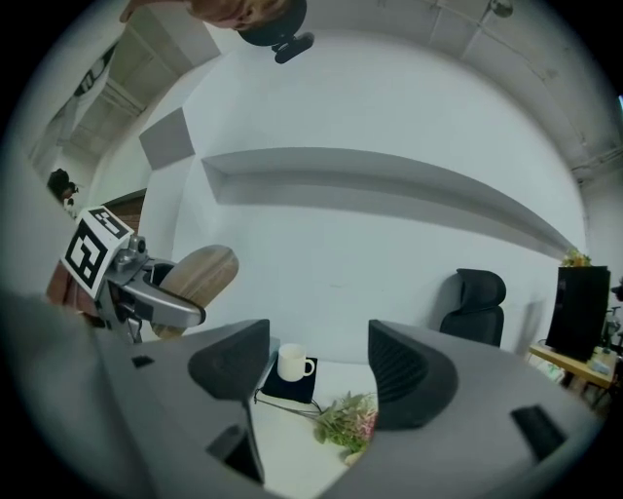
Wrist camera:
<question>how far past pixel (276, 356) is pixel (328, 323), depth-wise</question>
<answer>about 9.1 cm</answer>
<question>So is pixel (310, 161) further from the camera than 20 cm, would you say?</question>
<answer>yes</answer>
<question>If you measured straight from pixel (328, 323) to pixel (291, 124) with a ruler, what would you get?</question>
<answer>about 73.5 cm</answer>
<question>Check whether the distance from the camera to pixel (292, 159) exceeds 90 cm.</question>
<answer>no</answer>
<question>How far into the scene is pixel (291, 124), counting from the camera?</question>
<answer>about 41.9 cm</answer>
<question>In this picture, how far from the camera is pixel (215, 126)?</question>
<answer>about 45.7 cm</answer>
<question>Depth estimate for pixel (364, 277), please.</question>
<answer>about 52.7 cm</answer>
